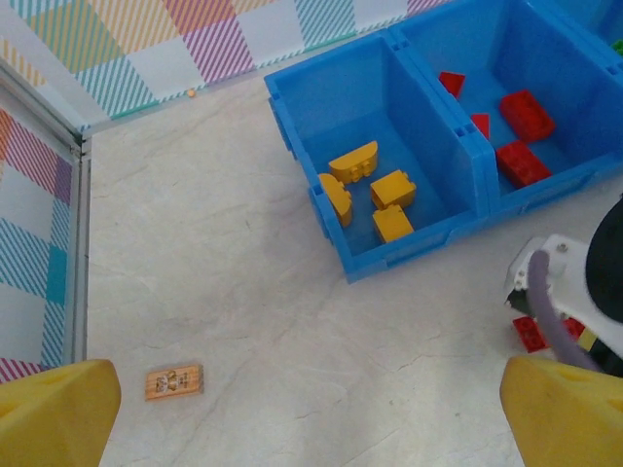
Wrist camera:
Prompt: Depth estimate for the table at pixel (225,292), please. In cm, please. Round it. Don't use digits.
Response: forty-five centimetres

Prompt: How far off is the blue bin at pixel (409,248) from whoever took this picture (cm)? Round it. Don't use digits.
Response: thirty-eight centimetres

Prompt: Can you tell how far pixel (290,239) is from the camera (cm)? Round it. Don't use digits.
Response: forty-six centimetres

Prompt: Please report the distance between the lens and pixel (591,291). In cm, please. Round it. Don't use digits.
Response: sixteen centimetres

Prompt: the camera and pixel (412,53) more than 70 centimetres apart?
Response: no

